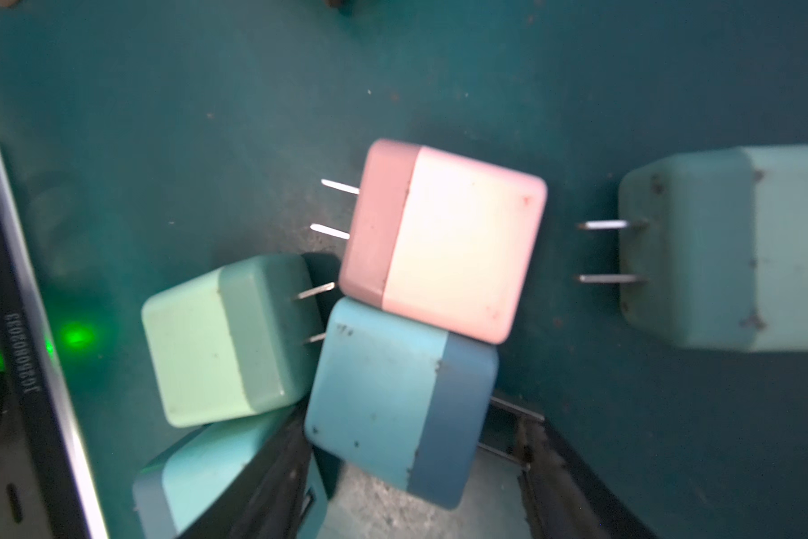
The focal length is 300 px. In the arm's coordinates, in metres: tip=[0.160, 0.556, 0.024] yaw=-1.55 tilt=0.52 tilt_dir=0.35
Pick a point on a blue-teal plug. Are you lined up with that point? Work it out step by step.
Blue-teal plug: pixel (393, 397)
Where the gripper would land: (420, 431)
Error right in the image ≈ -0.005 m
Error up in the image ≈ 0.017 m
Image right, in the arm's axes = (cos(yaw), sin(yaw)) = (cos(-1.55), sin(-1.55)) = (0.021, -1.000)
Image up, in the arm's axes = (-sin(yaw), cos(yaw)) = (1.000, 0.021)
Move = error right * image right + error up * image up = -0.005 * (0.021, -1.000) + 0.017 * (1.000, 0.021) = (0.017, 0.005) m
Goal = tip + move = (0.160, 0.556) + (0.017, 0.005) = (0.177, 0.561) m
Length of the move = sqrt(0.017^2 + 0.005^2) = 0.018 m
Lined up (within 0.02 m)? 0.018 < 0.02, so yes
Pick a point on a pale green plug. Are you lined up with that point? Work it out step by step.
Pale green plug: pixel (217, 341)
Where the gripper would land: (420, 431)
Error right in the image ≈ -0.058 m
Error up in the image ≈ 0.026 m
Image right, in the arm's axes = (cos(yaw), sin(yaw)) = (cos(-1.55), sin(-1.55)) = (0.021, -1.000)
Image up, in the arm's axes = (-sin(yaw), cos(yaw)) = (1.000, 0.021)
Move = error right * image right + error up * image up = -0.058 * (0.021, -1.000) + 0.026 * (1.000, 0.021) = (0.025, 0.059) m
Goal = tip + move = (0.160, 0.556) + (0.025, 0.059) = (0.185, 0.615) m
Length of the move = sqrt(0.025^2 + 0.059^2) = 0.064 m
Lined up (within 0.02 m)? 0.064 >= 0.02, so no
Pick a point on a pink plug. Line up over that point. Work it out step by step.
Pink plug: pixel (449, 243)
Where the gripper would land: (420, 431)
Error right in the image ≈ 0.009 m
Error up in the image ≈ 0.053 m
Image right, in the arm's axes = (cos(yaw), sin(yaw)) = (cos(-1.55), sin(-1.55)) = (0.021, -1.000)
Image up, in the arm's axes = (-sin(yaw), cos(yaw)) = (1.000, 0.021)
Move = error right * image right + error up * image up = 0.009 * (0.021, -1.000) + 0.053 * (1.000, 0.021) = (0.053, -0.008) m
Goal = tip + move = (0.160, 0.556) + (0.053, -0.008) = (0.213, 0.548) m
Length of the move = sqrt(0.053^2 + (-0.008)^2) = 0.054 m
Lined up before moving (within 0.02 m)? 0.054 >= 0.02, so no
